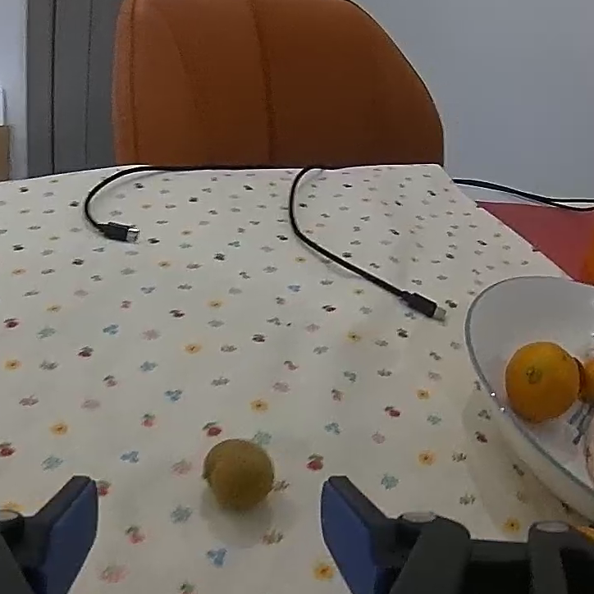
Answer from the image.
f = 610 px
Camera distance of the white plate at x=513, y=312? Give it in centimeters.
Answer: 30.8 centimeters
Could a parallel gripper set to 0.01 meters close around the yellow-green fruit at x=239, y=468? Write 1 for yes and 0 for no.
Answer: 0
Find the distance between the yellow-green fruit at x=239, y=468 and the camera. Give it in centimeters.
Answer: 21.7 centimeters
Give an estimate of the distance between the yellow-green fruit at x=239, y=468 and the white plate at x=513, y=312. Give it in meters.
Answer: 0.190 meters
